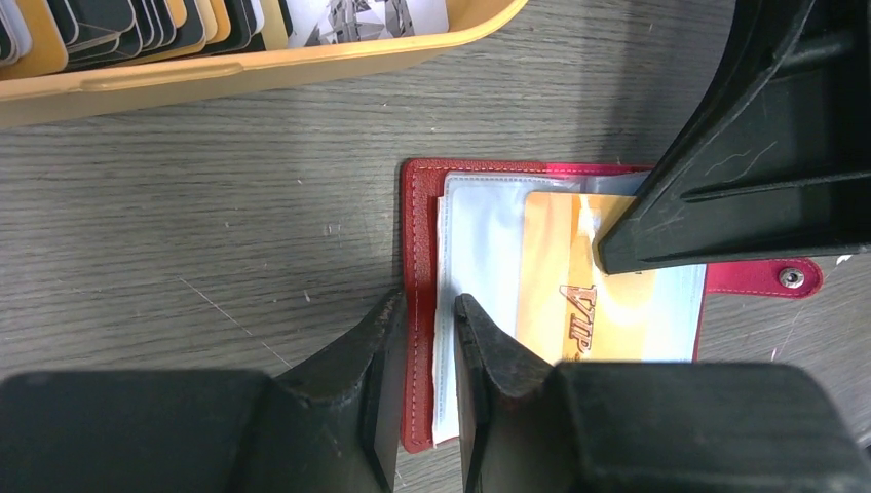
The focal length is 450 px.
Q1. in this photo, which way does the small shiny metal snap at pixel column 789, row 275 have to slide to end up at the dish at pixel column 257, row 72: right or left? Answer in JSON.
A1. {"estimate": "left"}

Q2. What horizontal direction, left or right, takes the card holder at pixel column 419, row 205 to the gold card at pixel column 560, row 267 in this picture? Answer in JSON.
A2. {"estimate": "right"}

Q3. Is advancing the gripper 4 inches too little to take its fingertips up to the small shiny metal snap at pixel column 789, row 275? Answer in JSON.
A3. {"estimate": false}

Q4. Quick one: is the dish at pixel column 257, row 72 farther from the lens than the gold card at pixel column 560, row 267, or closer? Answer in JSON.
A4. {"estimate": "closer"}

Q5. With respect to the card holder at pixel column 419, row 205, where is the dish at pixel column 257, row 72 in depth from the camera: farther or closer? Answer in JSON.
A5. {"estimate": "closer"}

